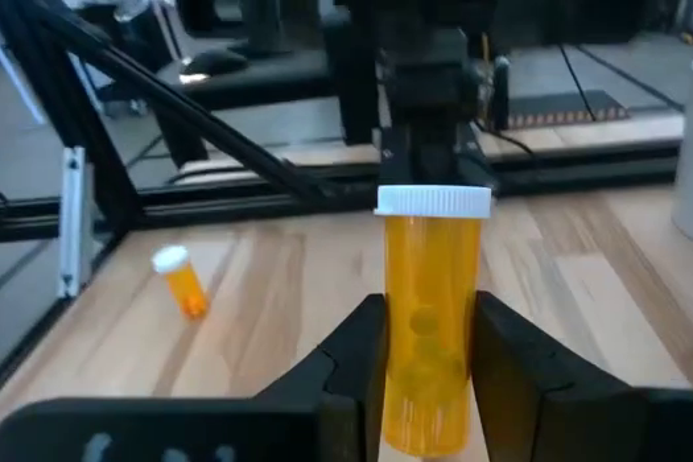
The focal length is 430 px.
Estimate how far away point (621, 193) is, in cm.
45.5
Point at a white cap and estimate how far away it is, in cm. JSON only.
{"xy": [405, 199], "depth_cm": 9.6}
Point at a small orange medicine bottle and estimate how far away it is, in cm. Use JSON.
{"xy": [170, 259], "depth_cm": 34.1}
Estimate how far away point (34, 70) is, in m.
0.388
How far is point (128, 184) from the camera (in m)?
0.477
